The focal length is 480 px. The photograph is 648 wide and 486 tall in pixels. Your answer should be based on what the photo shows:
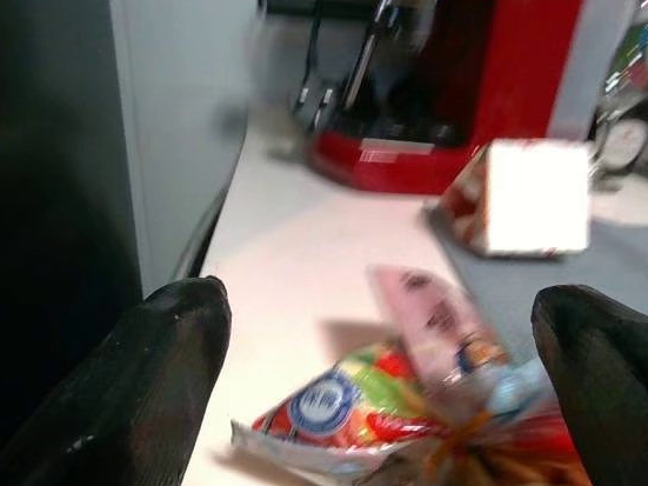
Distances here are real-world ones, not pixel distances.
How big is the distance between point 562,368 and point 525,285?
0.654 ft

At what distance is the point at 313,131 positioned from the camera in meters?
0.44

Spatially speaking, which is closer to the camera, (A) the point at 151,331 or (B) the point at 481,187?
(A) the point at 151,331

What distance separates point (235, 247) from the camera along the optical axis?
318 mm

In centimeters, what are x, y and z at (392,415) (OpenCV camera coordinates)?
(1.9, 4.7, 12.9)

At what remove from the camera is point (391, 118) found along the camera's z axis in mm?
487

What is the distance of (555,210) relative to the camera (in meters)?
0.30

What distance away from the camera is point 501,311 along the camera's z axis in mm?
246

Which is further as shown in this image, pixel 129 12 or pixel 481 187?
pixel 129 12

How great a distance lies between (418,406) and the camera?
0.428ft

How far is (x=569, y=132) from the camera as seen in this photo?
42.9 centimetres

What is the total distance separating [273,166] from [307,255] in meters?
0.19

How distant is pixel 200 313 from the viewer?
3.34 inches

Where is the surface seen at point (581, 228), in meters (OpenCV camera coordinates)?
(0.170, -0.009, 0.305)

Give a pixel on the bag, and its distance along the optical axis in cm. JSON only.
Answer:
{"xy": [423, 437], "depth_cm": 12.4}

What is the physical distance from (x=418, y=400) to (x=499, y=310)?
0.13 m

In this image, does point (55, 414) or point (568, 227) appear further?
point (568, 227)

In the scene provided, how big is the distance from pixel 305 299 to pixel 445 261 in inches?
4.14
